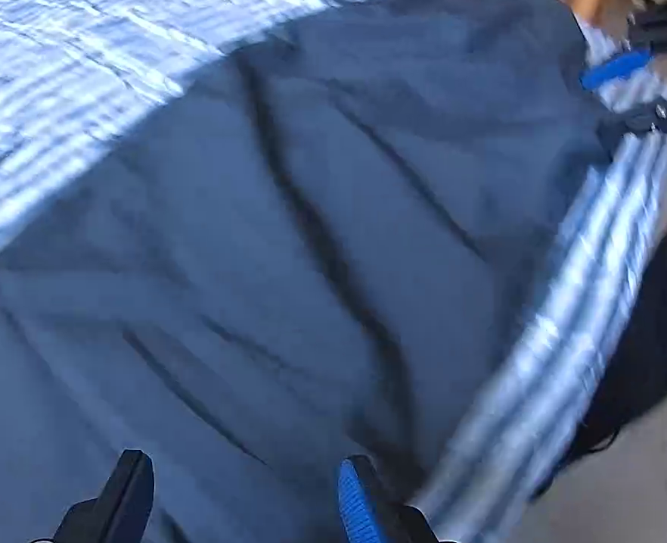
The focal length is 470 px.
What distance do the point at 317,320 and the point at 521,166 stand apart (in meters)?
0.196

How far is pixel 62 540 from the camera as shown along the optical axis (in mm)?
63

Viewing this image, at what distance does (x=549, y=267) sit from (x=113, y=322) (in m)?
0.249

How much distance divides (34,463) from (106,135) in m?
0.208

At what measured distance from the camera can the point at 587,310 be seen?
10.17 inches

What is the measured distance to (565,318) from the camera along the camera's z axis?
251mm

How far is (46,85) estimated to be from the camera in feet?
0.959

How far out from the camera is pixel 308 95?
0.316 metres

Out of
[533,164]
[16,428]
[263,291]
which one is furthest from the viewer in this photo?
[533,164]

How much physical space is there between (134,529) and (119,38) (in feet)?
1.304

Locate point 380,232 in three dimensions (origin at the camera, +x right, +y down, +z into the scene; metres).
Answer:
(0.026, -0.022, 0.258)

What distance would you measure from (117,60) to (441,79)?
25.8cm

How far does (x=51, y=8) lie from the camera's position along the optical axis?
0.389 metres

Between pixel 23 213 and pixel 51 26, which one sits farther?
pixel 51 26

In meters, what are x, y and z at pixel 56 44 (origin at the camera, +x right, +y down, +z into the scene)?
(-0.237, -0.220, 0.335)

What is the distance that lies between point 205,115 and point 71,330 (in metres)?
0.166

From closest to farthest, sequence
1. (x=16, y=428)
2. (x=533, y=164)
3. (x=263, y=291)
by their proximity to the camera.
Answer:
1. (x=16, y=428)
2. (x=263, y=291)
3. (x=533, y=164)

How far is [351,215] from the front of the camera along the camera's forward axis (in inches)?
10.25

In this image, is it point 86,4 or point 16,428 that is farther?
point 86,4

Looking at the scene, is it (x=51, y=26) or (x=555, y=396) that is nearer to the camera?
(x=555, y=396)

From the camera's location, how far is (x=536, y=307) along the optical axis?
9.84 inches

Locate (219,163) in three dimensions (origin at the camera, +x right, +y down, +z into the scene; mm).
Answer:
(-65, -65, 265)

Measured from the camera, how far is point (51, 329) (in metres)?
0.192
